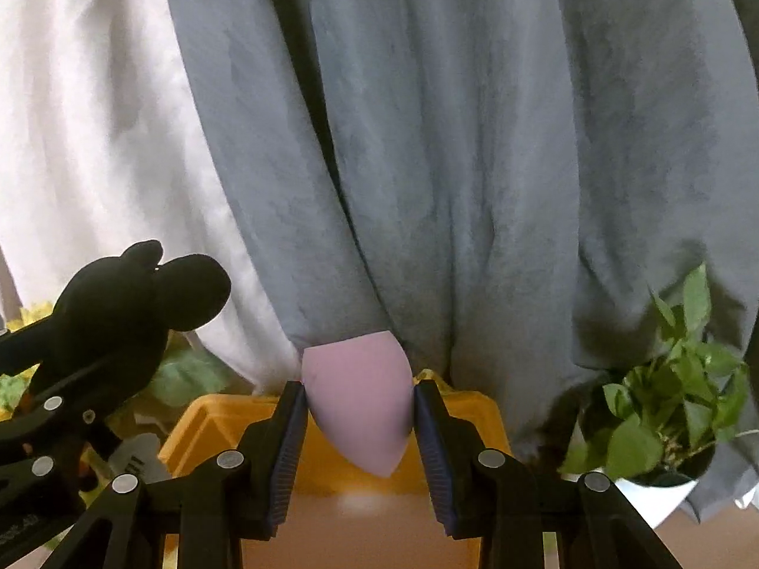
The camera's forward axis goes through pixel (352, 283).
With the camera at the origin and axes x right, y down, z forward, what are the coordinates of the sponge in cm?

-0.1, 3.5, 10.4

